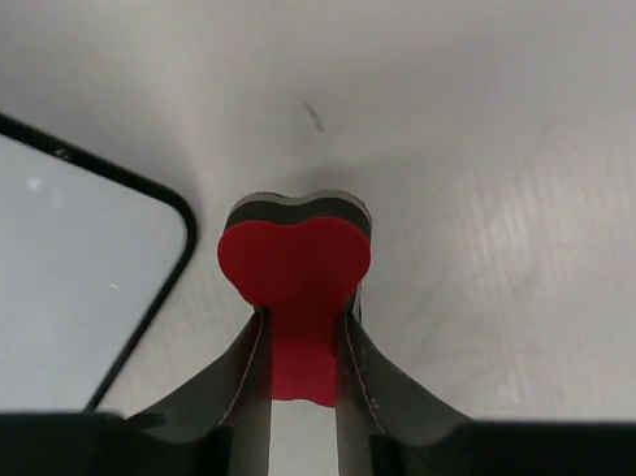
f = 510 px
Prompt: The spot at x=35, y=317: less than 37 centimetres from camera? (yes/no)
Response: Yes.

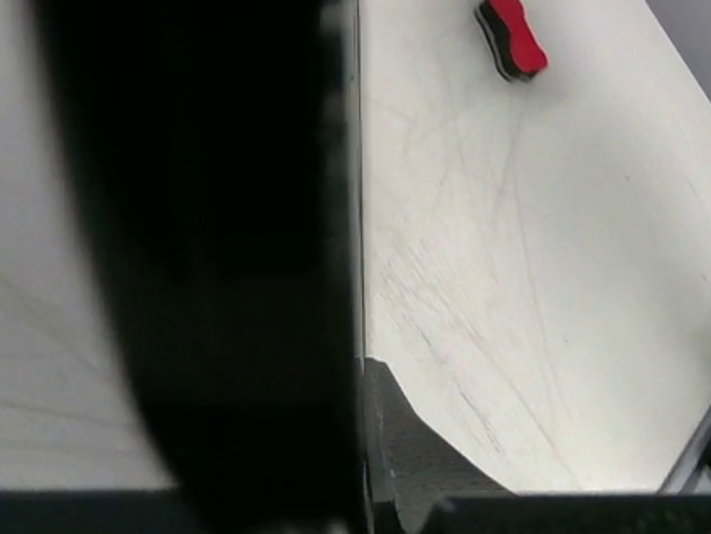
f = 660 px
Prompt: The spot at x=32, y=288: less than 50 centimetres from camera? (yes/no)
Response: Yes.

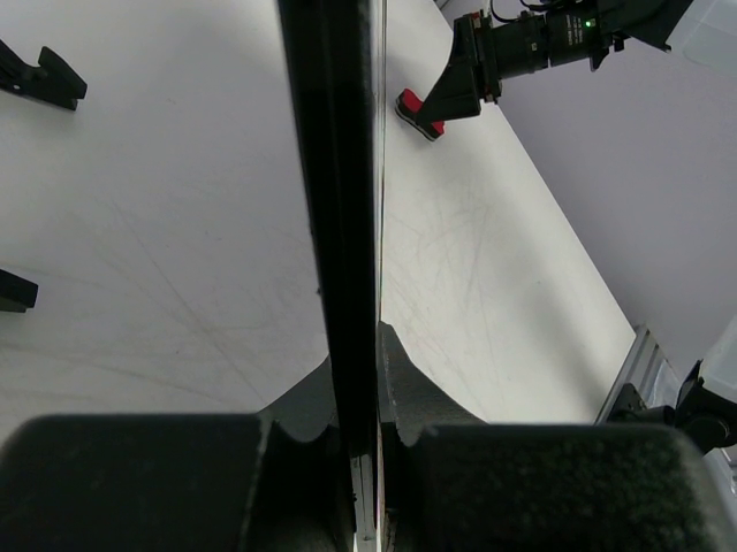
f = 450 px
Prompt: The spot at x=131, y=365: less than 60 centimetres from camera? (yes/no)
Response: Yes.

